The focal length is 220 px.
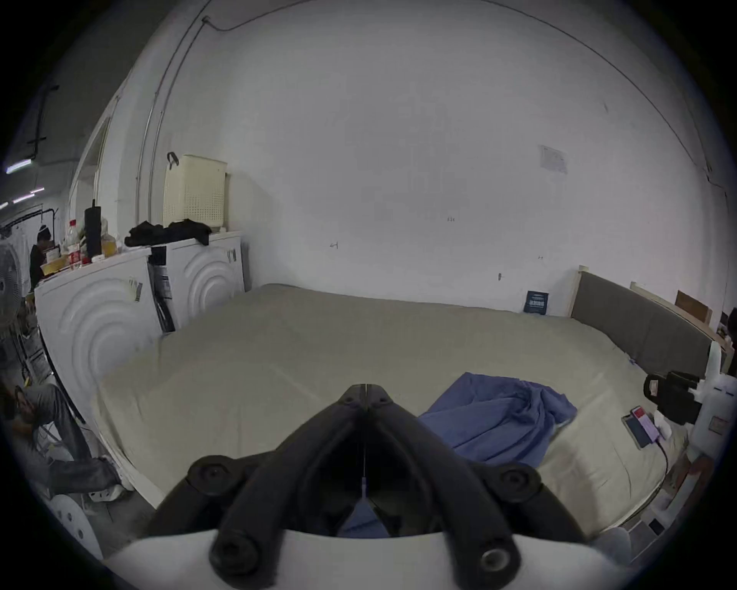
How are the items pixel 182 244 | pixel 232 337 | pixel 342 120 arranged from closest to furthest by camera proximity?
pixel 232 337 → pixel 182 244 → pixel 342 120

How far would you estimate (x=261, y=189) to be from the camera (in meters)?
1.176

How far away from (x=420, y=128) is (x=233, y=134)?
1285 millimetres

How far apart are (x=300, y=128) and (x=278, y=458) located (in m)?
1.493

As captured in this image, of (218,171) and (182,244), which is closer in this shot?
(182,244)

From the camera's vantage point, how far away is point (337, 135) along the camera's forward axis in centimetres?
101.4

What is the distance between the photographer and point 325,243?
121.7cm

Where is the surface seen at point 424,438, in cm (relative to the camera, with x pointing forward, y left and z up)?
(6.6, -2.0, -5.1)

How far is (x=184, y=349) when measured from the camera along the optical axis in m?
0.540

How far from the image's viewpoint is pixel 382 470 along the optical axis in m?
0.075

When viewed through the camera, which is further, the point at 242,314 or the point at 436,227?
the point at 436,227

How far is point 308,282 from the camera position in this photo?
130.2 centimetres

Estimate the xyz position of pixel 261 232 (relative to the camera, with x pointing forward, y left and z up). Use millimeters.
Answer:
(1263, 699, 409)

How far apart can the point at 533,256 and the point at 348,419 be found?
1.394 meters

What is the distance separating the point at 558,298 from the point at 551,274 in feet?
0.600

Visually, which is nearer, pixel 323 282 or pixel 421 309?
pixel 421 309

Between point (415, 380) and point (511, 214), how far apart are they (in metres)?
1.055

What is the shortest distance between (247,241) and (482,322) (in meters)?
1.485

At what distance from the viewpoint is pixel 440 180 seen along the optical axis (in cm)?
101.5

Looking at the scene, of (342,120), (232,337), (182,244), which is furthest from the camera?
(342,120)

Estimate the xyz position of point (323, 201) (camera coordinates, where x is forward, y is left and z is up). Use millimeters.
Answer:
(1145, 258, 537)

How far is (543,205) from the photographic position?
0.932 metres

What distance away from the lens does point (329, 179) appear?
1103 millimetres
